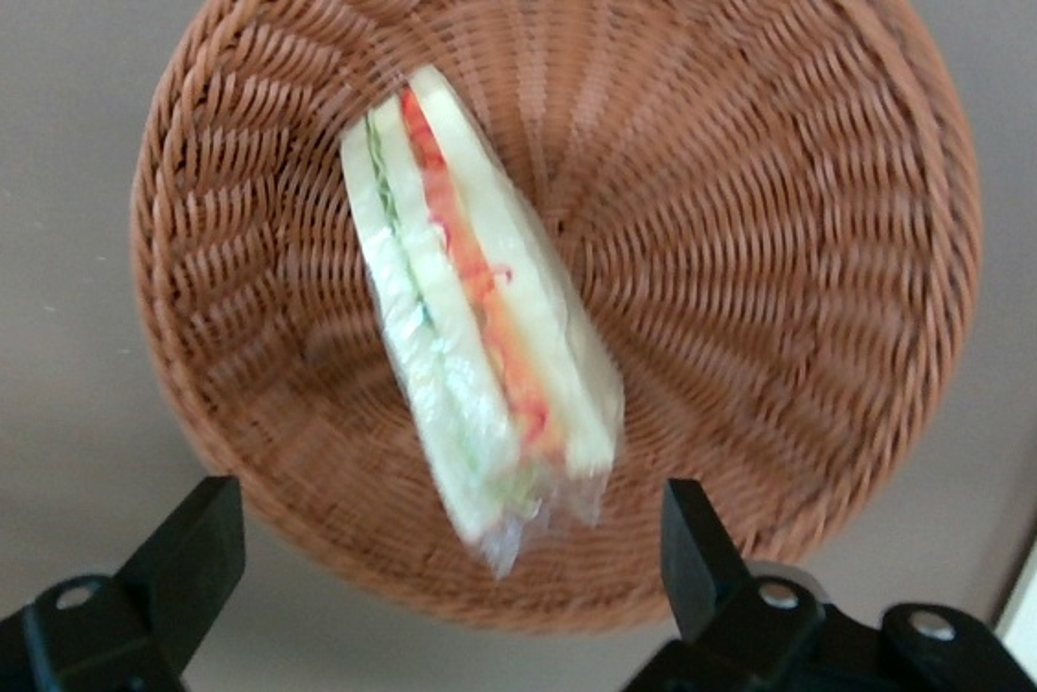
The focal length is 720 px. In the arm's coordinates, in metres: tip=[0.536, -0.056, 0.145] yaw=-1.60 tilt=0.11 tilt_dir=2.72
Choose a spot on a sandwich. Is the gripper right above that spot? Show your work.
Sandwich: pixel (471, 343)
Going straight down, the gripper lands at: (469, 422)
Offset right in the picture ~ 0.001 m
Offset up in the picture ~ 0.017 m
Picture right, in the arm's axes = (cos(yaw), sin(yaw)) = (cos(-1.60), sin(-1.60)) = (-0.029, -1.000)
Picture up, in the arm's axes = (-sin(yaw), cos(yaw)) = (1.000, -0.029)
Move = offset right * picture right + offset up * picture up = 0.001 * (-0.029, -1.000) + 0.017 * (1.000, -0.029) = (0.017, -0.001) m
Goal = tip + move = (0.536, -0.056) + (0.017, -0.001) = (0.553, -0.057) m
Length of the move = sqrt(0.017**2 + (-0.001)**2) = 0.017 m
Lined up (within 0.02 m)? 0.017 < 0.02, so yes
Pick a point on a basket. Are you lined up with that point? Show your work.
Basket: pixel (745, 177)
Going straight down, the gripper lands at: (469, 422)
Offset right in the picture ~ 0.100 m
Offset up in the picture ~ 0.051 m
Picture right, in the arm's axes = (cos(yaw), sin(yaw)) = (cos(-1.60), sin(-1.60)) = (-0.029, -1.000)
Picture up, in the arm's axes = (-sin(yaw), cos(yaw)) = (1.000, -0.029)
Move = offset right * picture right + offset up * picture up = 0.100 * (-0.029, -1.000) + 0.051 * (1.000, -0.029) = (0.048, -0.101) m
Goal = tip + move = (0.536, -0.056) + (0.048, -0.101) = (0.584, -0.157) m
Length of the move = sqrt(0.048**2 + (-0.101)**2) = 0.112 m
Lined up (within 0.02 m)? 0.112 >= 0.02, so no
